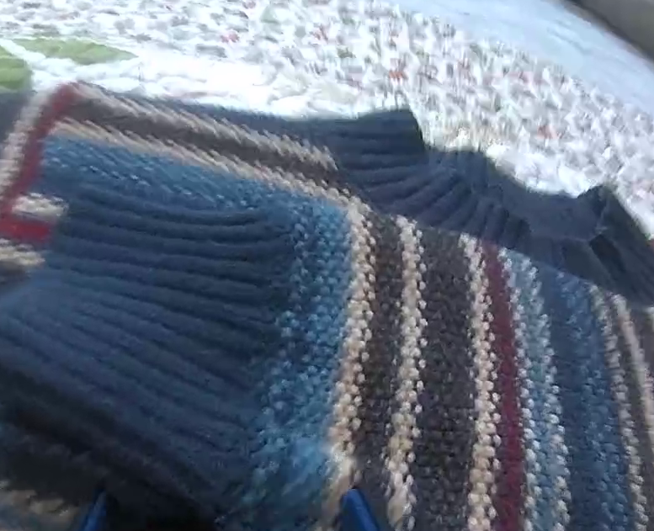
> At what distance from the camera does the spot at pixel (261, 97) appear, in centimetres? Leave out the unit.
26.5
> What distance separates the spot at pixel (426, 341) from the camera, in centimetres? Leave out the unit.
16.9
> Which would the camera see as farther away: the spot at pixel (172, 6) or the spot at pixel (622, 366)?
spot at pixel (172, 6)
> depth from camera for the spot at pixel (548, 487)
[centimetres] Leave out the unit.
15.0
